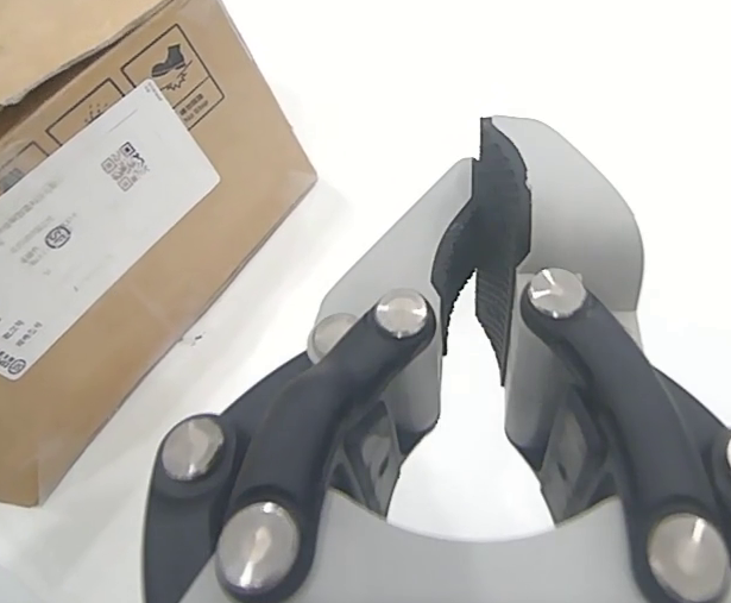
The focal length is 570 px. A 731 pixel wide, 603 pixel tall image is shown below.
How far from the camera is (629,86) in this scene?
0.360 metres

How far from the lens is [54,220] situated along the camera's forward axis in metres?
0.275

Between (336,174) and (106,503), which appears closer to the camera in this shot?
(106,503)

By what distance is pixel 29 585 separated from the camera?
1.117ft

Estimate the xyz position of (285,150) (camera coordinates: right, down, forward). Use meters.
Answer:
(-0.052, -0.093, 0.361)

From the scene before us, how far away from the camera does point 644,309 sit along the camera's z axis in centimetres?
30.0

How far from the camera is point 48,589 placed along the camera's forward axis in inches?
13.26

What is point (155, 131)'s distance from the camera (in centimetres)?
28.7

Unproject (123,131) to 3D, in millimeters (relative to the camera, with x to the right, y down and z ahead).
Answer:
(-112, -78, 275)

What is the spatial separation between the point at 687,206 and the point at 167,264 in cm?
29.9

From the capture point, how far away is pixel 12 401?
0.310 m

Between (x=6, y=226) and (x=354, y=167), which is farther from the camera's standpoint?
(x=354, y=167)

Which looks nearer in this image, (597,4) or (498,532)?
(498,532)

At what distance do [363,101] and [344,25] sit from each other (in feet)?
0.317

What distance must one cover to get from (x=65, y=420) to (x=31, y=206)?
12.5 centimetres

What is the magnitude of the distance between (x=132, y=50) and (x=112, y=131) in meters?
0.038

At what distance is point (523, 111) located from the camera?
0.376 meters

